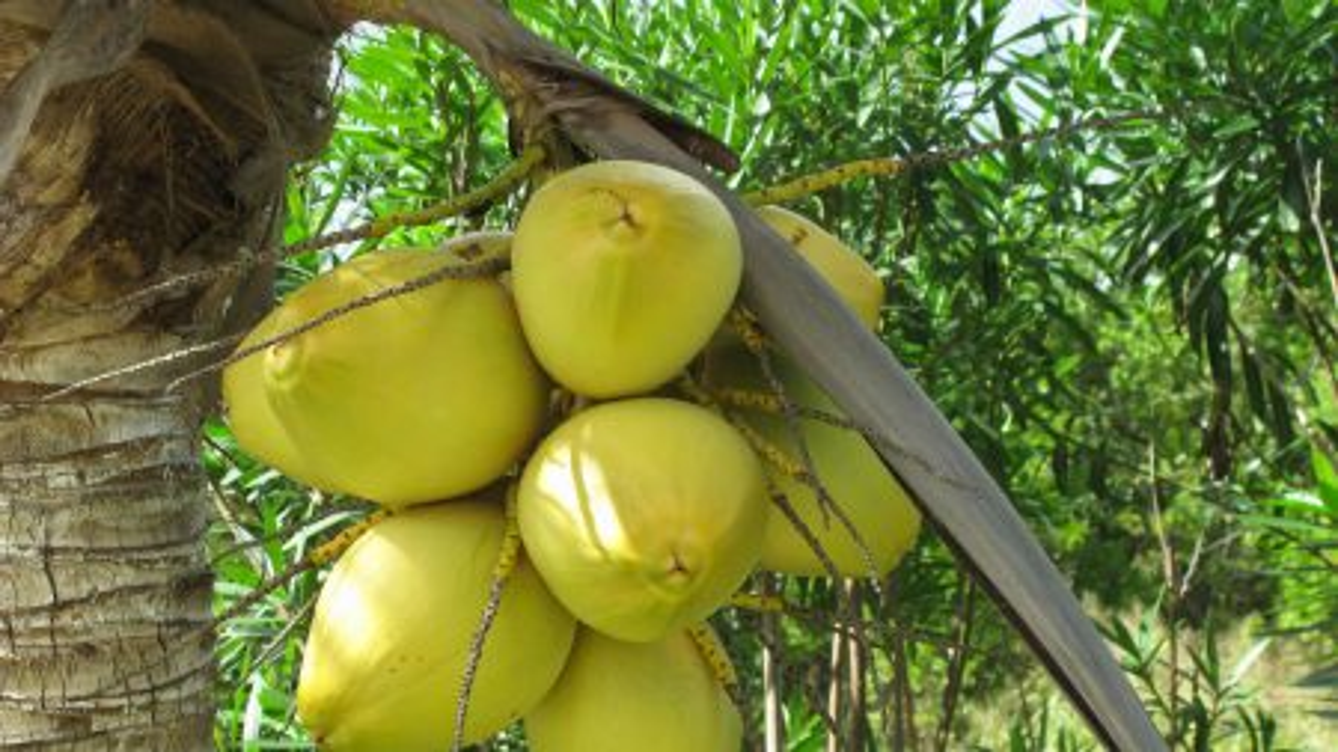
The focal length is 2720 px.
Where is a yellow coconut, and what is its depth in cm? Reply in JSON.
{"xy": [390, 384], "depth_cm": 177.6}
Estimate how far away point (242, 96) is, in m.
2.044
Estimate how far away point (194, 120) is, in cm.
203.5
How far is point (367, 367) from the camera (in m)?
1.776
